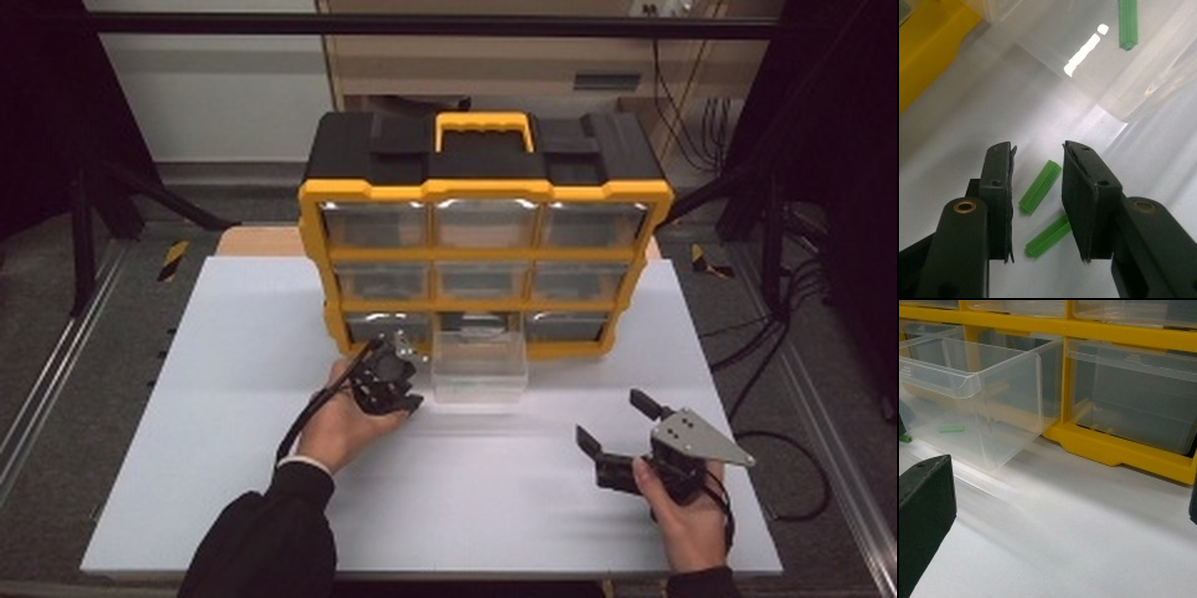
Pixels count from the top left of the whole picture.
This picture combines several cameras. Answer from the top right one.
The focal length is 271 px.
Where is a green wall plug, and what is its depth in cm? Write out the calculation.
Location: (1040, 186)
Endpoints: (1021, 213), (1056, 163)
Apparent size = √((1056 - 1021)² + (213 - 163)²) = 61 px
Actual size ≈ 2.6 cm
Depth = focal length · actual size / apparent size = 271 · 2.6 / 61 = 11.6 cm
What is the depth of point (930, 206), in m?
0.119
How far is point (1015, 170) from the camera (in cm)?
12.1
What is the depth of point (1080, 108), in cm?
12.5
